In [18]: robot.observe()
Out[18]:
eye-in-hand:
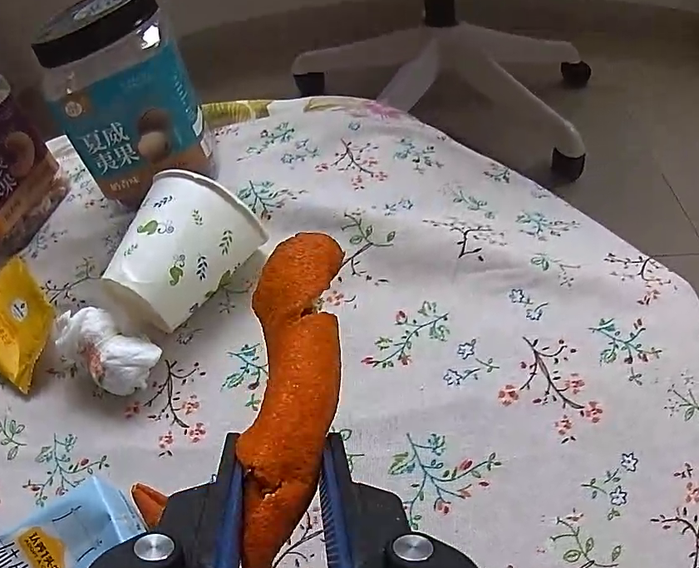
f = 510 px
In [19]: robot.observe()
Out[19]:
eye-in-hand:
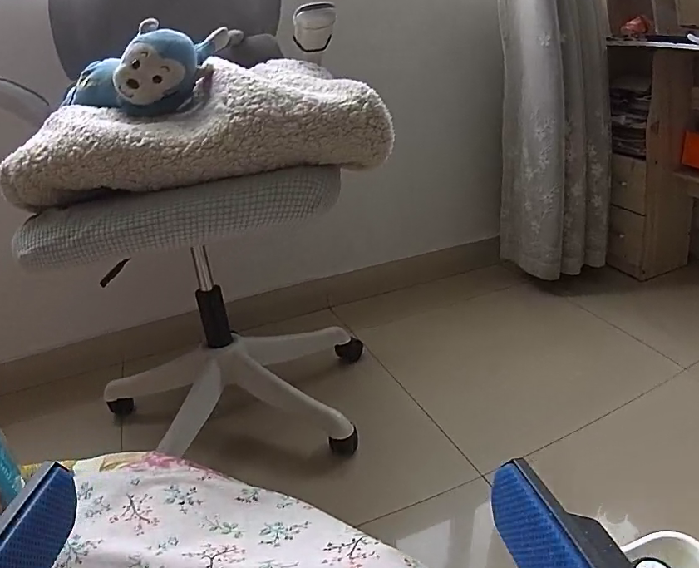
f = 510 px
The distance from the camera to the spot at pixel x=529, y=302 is 137.2 cm.
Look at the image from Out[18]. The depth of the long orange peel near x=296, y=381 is 11.1 cm.
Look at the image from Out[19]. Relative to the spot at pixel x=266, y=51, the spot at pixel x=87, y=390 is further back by 26.7 cm.
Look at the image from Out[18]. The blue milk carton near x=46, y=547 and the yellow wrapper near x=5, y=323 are 19.4 cm apart.
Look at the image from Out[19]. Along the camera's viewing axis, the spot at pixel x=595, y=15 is 117.9 cm out.
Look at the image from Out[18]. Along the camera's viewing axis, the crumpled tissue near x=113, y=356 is 25.6 cm out.
